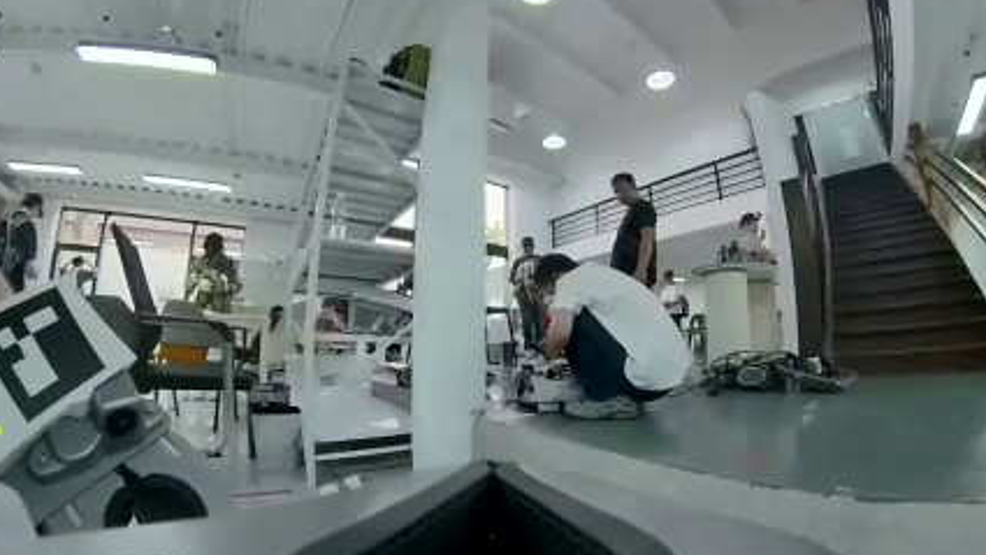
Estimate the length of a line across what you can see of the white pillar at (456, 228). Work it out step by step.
Physical size ≈ 29.8 cm
Endpoints: (415, 227), (482, 229)
Size in pixels = √((482 - 415)² + (229 - 227)²) = 67 px
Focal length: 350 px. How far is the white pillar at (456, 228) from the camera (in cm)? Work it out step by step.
Depth = focal length · physical size / size in pixels = 350 · 29.8 / 67 = 155.7 cm
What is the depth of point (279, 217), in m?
5.42
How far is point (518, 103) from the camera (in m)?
6.97
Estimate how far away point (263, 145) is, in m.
3.62
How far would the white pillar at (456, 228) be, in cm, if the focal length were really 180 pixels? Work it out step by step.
Depth = focal length · physical size / size in pixels = 180 · 29.8 / 67 = 80.1 cm
